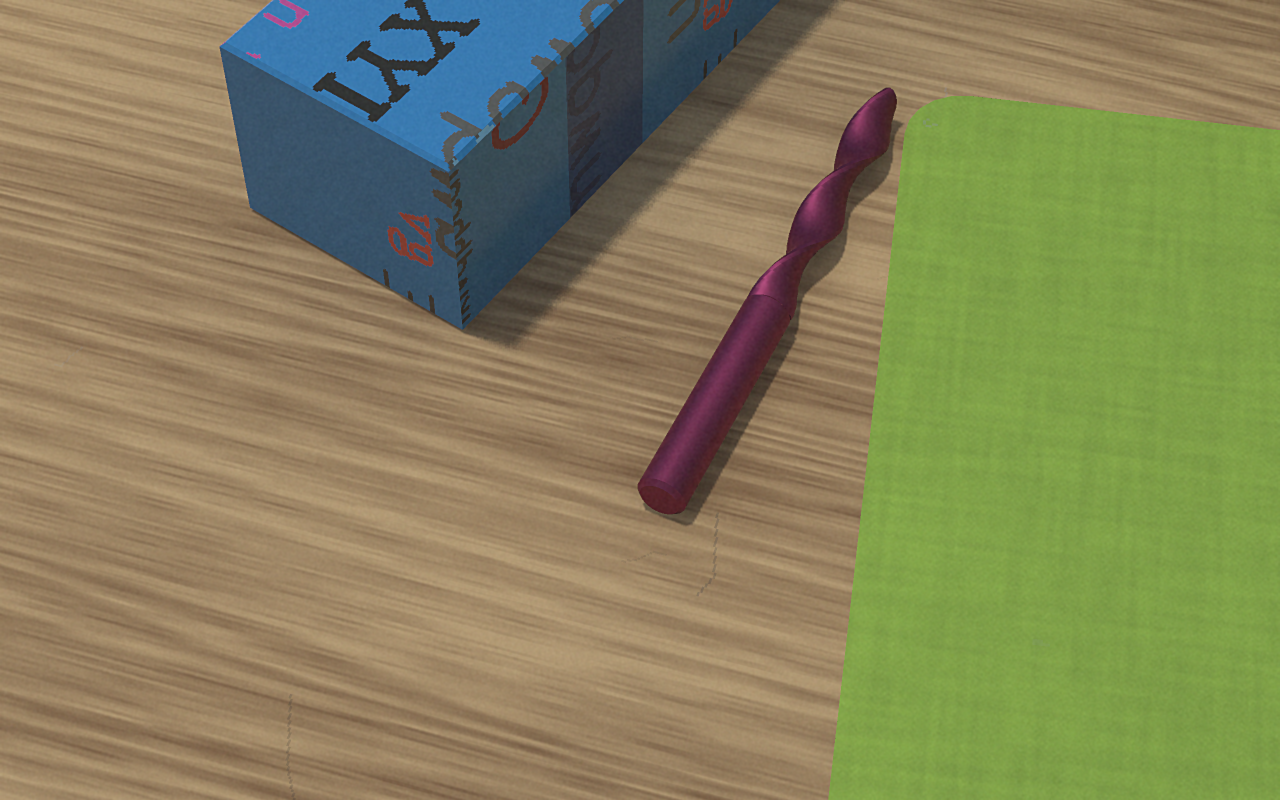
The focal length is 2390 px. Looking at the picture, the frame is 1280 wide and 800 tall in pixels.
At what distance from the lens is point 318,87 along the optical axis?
0.382 meters

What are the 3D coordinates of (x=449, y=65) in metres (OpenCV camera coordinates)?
(-0.031, -0.054, 0.385)

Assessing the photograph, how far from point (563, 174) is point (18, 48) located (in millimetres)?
112

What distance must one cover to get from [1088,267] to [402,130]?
0.122m

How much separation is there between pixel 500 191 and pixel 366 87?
28 mm

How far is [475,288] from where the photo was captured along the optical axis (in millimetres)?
400

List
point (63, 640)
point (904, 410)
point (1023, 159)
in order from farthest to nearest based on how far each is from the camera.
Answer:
point (1023, 159) > point (904, 410) > point (63, 640)

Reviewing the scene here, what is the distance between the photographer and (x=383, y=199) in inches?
15.34

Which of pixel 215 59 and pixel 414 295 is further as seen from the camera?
pixel 215 59

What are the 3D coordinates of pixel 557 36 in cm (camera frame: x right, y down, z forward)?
(-1.3, -5.9, 38.9)

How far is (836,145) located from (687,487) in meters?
0.084

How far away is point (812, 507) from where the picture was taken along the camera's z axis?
1.257 ft

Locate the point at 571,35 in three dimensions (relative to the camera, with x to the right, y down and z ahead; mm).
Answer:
(-11, -59, 389)

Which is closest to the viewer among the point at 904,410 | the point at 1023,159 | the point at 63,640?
the point at 63,640

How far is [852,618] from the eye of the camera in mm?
370

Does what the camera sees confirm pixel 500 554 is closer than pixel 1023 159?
Yes

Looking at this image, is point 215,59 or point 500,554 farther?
point 215,59

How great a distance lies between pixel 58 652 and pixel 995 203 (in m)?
0.178

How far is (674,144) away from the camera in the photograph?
430mm

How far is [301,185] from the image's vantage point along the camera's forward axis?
40.3 cm

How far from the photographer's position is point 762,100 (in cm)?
43.7

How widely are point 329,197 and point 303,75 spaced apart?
0.082ft

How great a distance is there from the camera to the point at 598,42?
39.4 cm
